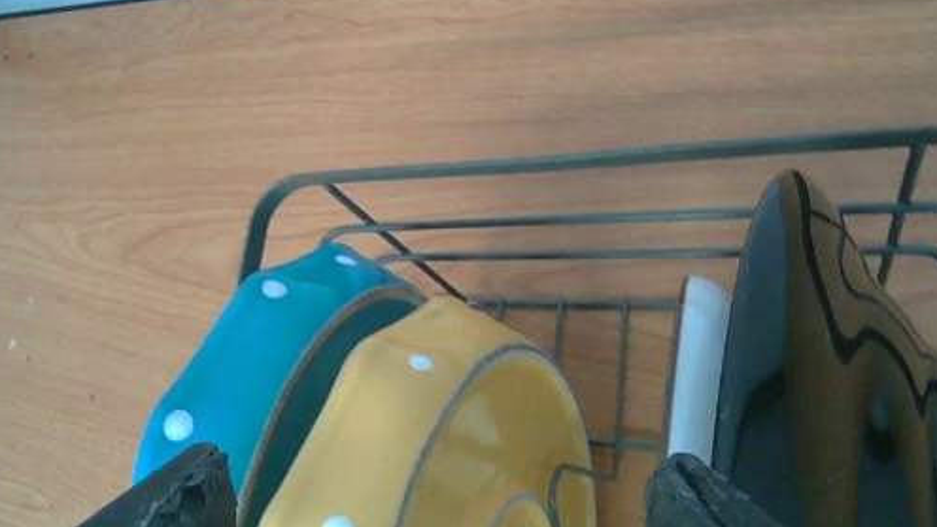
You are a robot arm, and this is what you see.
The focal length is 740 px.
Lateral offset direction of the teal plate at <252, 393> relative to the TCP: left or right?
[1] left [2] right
[1] left
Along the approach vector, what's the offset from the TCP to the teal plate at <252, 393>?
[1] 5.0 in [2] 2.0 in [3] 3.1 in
[3] 3.1 in
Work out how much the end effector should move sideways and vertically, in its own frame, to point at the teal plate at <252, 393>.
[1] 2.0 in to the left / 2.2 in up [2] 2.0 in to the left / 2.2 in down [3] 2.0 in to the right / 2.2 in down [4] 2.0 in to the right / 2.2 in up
[2] 2.0 in to the left / 2.2 in down
